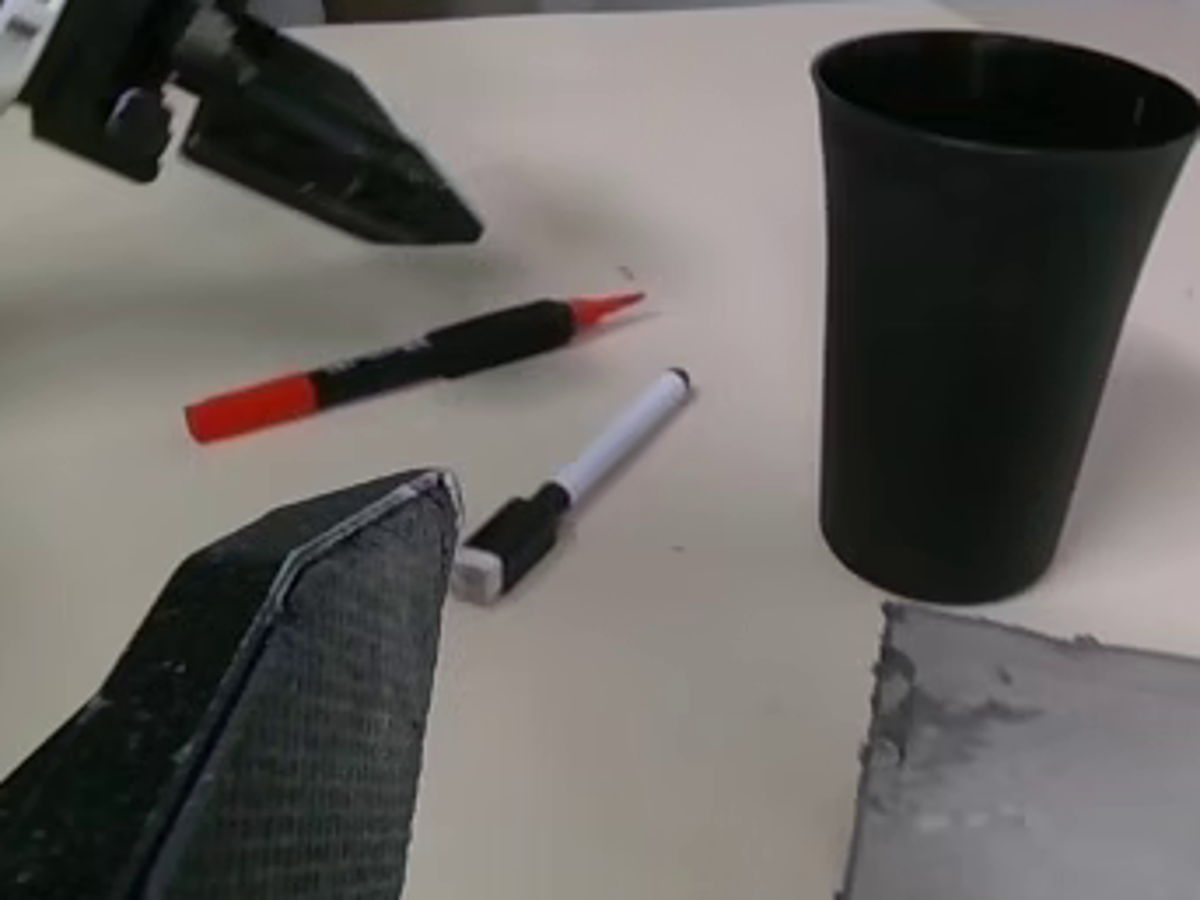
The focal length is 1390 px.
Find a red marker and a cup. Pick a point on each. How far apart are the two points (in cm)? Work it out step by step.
Red marker: at (540, 327), depth ≈ 40.7 cm
Cup: at (998, 169), depth ≈ 26.0 cm
Difference across the image ≈ 11.3 cm
Depth difference = 40.7 - 26.0 = 14.7 cm
Distance = √(difference across the image² + depth difference²) = √(11.3² + 14.7²) = 18.5 cm
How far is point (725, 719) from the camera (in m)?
0.290
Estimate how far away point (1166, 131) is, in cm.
29.5
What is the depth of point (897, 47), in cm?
31.8
